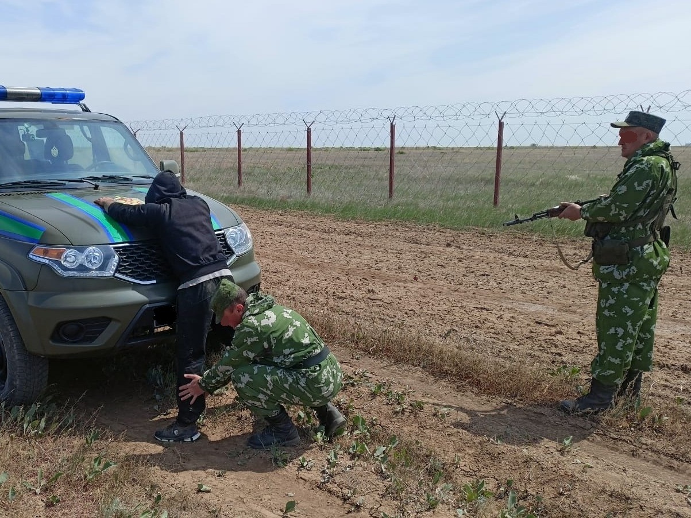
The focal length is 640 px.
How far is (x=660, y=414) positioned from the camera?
431 cm

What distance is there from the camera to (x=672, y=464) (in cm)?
386

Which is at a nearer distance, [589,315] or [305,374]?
[305,374]

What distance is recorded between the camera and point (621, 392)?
15.1ft

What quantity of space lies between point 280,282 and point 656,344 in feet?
13.7

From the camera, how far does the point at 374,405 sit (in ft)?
14.9

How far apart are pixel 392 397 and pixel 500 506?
130 cm

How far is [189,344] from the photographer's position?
4074mm

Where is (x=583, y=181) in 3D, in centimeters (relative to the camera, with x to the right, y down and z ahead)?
(848, -275, 2272)

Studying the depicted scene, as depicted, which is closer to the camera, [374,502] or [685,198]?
[374,502]

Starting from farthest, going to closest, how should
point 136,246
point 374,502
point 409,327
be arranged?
1. point 409,327
2. point 136,246
3. point 374,502

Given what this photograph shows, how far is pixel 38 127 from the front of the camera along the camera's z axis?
16.4ft

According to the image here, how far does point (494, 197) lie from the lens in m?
13.3

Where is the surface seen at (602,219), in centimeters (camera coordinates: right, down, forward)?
(172, -26, 428)

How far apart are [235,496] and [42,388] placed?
1584 mm

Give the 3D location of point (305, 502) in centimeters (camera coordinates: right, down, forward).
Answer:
(-22, 132, 345)

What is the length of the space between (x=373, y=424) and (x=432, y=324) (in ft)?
7.08

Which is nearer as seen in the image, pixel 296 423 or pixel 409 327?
pixel 296 423

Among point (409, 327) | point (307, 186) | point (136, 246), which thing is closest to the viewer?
point (136, 246)

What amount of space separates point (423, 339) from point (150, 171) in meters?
2.77

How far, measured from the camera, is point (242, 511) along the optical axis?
3.33 m

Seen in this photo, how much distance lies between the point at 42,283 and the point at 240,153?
46.8ft

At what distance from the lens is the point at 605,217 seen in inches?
167
